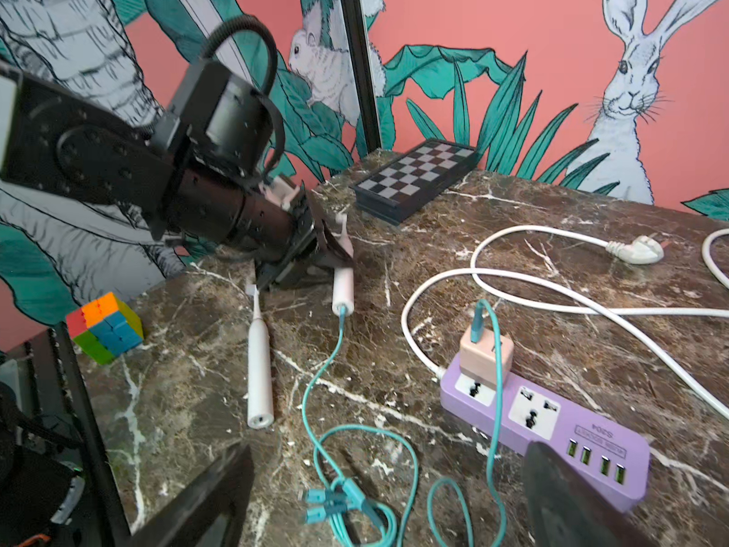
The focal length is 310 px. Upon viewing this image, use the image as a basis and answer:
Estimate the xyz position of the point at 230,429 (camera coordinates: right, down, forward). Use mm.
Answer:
(-138, 152, 326)

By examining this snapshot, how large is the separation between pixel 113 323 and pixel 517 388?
49.0 cm

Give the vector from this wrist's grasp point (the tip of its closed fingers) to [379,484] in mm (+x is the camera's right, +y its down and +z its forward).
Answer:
(6, 117, 167)

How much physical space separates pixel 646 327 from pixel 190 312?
0.59 meters

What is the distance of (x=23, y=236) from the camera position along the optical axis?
46.0cm

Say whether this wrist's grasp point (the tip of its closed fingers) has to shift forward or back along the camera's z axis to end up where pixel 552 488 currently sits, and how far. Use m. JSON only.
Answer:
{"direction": "back", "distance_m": 0.020}

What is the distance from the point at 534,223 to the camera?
472 millimetres

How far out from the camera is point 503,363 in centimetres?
23.5

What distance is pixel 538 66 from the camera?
1.639 ft

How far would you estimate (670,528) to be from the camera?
0.657ft

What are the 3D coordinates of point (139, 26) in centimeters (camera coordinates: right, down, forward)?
(-31.7, -32.6, 46.6)

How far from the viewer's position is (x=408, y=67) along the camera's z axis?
0.66m

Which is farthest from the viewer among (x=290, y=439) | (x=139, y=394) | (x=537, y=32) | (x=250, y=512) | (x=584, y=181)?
(x=584, y=181)

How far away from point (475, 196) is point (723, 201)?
1.159 feet

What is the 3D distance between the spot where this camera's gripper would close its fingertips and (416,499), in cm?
19.9

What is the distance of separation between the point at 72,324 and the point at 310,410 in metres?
0.34

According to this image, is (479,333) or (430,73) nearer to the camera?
(479,333)

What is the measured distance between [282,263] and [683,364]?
41.0 cm

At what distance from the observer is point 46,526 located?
27.7cm

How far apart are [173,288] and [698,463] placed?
0.67m

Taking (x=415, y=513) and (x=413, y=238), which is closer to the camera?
(x=415, y=513)

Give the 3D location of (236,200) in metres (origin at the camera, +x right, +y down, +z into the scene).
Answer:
(-0.111, -0.059, 0.278)

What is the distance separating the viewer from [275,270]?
0.33 meters

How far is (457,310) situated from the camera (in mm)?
378

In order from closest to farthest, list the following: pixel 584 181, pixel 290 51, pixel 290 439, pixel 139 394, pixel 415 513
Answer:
pixel 415 513
pixel 290 439
pixel 139 394
pixel 584 181
pixel 290 51

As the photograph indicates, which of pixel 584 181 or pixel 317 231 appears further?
pixel 584 181

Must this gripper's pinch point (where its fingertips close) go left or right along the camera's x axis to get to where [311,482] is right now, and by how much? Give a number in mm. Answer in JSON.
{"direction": "left", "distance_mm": 53}
